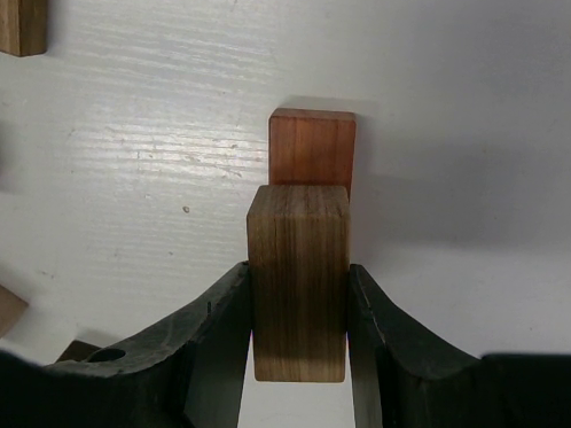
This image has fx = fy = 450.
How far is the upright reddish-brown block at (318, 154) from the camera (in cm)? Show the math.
Physical span: about 2.9 cm
Opposite edges: (268, 150), (353, 157)
Span in the image = sqrt((353 - 268)^2 + (157 - 150)^2) = 85 px
Depth = focal length * physical span / span in the image = 450 * 2.9 / 85 = 15.4 cm
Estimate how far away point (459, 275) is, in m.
0.190
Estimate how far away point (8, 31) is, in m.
0.146
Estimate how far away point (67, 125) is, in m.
0.173
